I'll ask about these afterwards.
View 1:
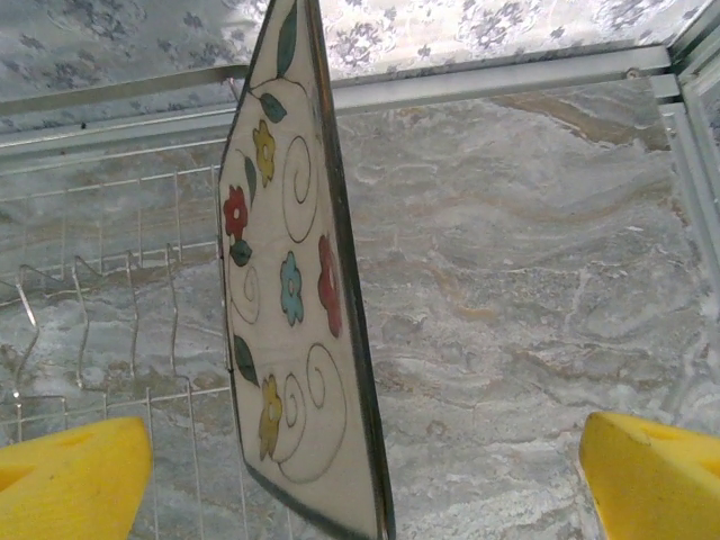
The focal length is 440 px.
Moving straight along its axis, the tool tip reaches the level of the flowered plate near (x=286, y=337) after 11 centimeters.
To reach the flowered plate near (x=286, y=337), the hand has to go left.
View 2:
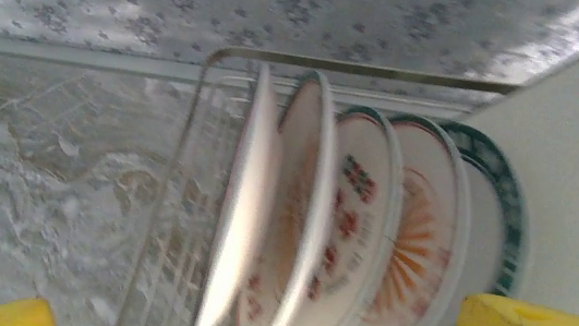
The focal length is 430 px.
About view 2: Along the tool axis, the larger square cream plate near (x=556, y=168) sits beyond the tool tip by 15 centimeters.
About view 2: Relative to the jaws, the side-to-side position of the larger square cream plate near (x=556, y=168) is 18 centimeters right.
